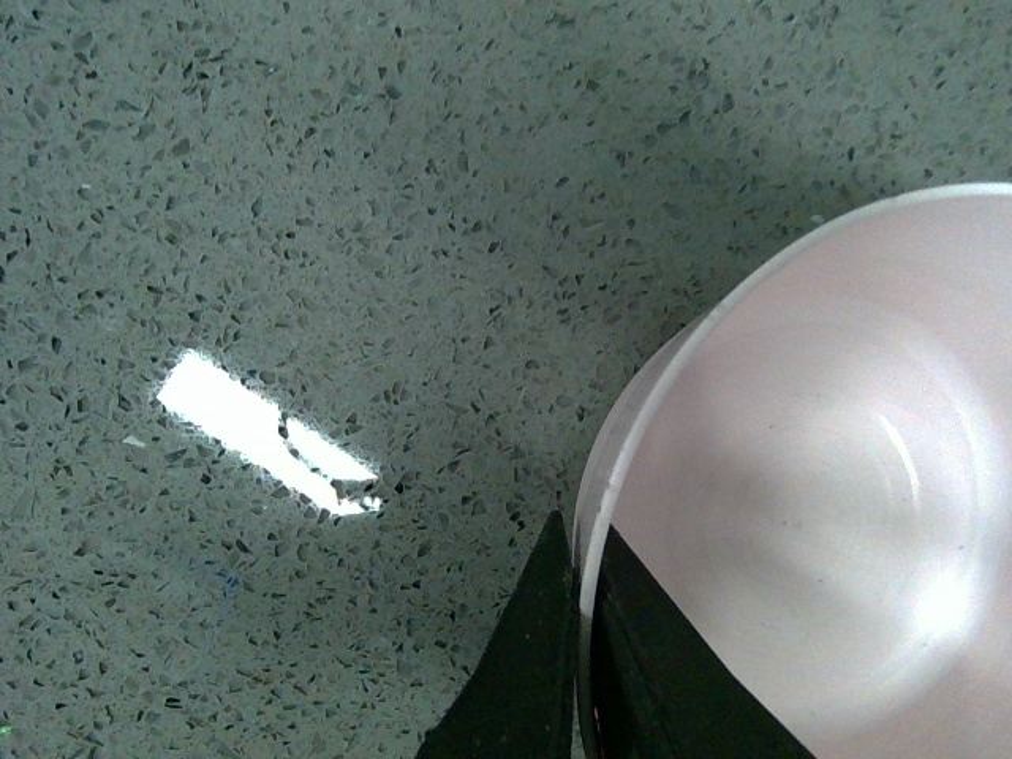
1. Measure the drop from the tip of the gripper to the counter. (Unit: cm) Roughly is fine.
roughly 3 cm
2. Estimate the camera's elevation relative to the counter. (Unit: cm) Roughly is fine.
roughly 12 cm
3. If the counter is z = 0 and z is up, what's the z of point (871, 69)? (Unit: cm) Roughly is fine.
roughly 0 cm
